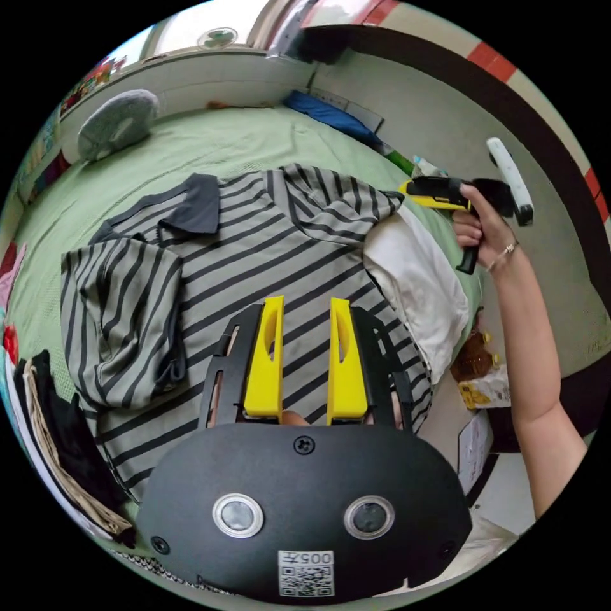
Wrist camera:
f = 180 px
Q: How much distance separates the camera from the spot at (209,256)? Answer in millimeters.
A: 237mm
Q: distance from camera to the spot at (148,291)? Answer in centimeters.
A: 18.8cm
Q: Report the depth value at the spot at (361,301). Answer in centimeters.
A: 26.2cm
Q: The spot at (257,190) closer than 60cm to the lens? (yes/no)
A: Yes
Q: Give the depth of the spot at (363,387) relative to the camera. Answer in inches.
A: 2.8in
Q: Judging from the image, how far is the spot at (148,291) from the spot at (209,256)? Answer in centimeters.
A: 10.3cm
